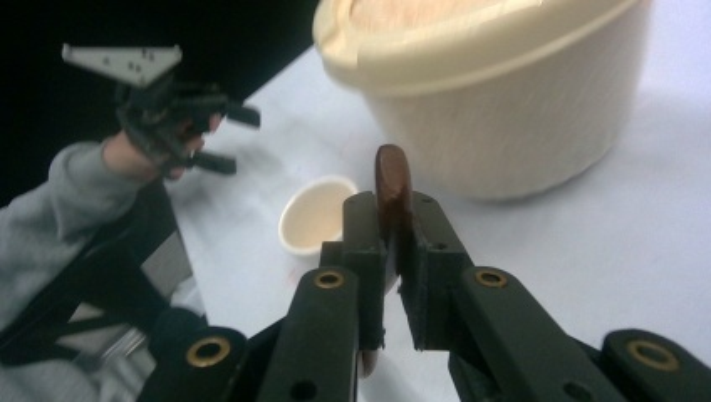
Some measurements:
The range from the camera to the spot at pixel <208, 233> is 16 in.
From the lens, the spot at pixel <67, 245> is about 17 in away.
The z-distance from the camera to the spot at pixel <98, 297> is 18 in.
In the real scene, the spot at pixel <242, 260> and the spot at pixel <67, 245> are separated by 10 in, point to point.
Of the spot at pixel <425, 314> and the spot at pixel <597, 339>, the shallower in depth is the spot at pixel <425, 314>.
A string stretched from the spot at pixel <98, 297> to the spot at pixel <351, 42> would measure 18 in.
